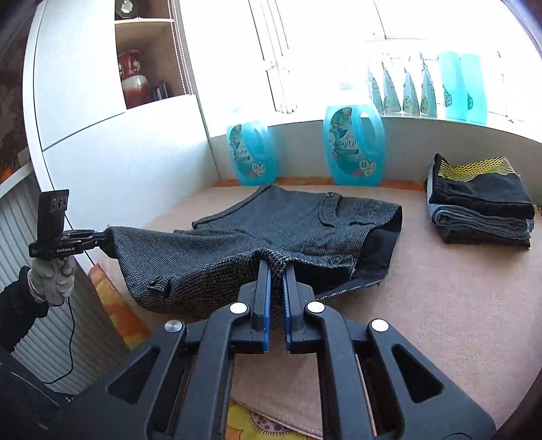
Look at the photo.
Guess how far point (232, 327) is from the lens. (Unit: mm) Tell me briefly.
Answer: 68 millimetres, roughly.
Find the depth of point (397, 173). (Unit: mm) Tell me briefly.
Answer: I'd estimate 510 millimetres.
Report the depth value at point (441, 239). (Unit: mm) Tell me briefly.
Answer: Point (441, 239) sits about 274 millimetres away.
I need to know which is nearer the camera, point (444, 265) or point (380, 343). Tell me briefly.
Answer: Point (380, 343) is nearer.
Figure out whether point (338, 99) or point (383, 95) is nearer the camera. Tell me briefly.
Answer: That's point (338, 99).
